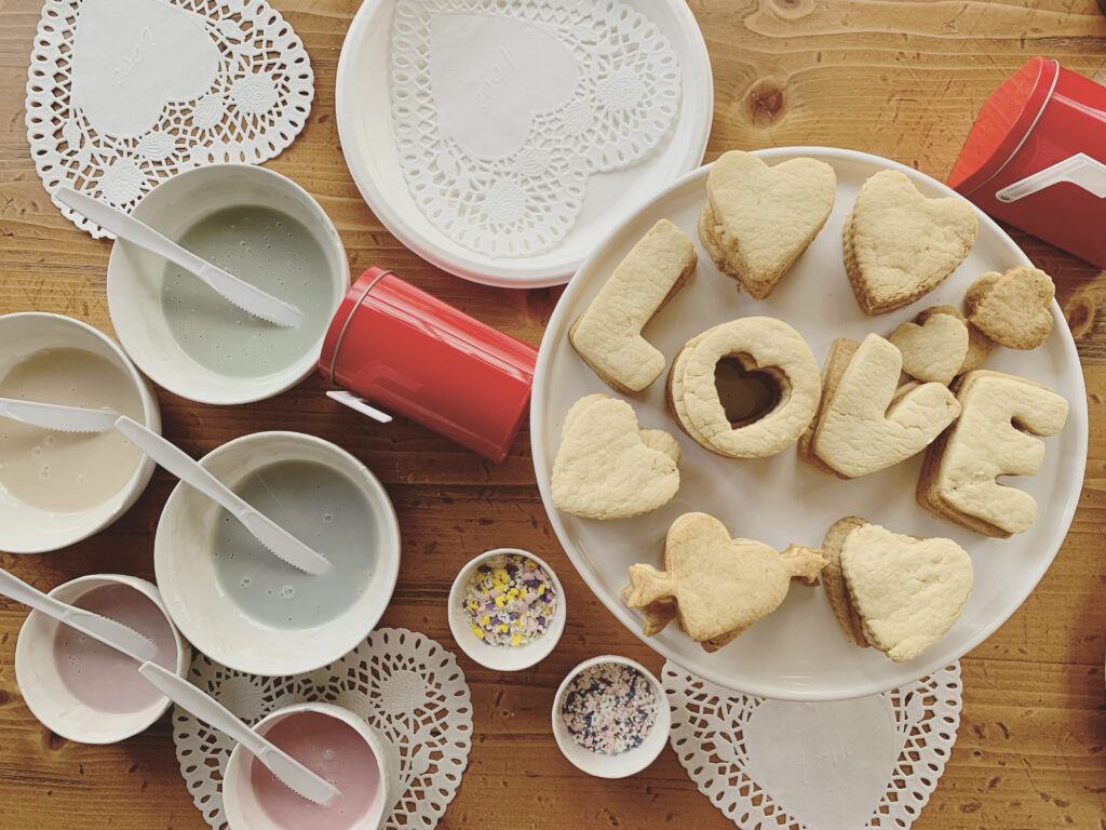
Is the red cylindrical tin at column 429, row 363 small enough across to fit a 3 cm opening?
No.

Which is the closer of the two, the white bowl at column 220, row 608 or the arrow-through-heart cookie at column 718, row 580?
The arrow-through-heart cookie is closer to the camera.

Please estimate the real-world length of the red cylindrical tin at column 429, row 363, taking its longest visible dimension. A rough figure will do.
Somewhere around 13 cm.

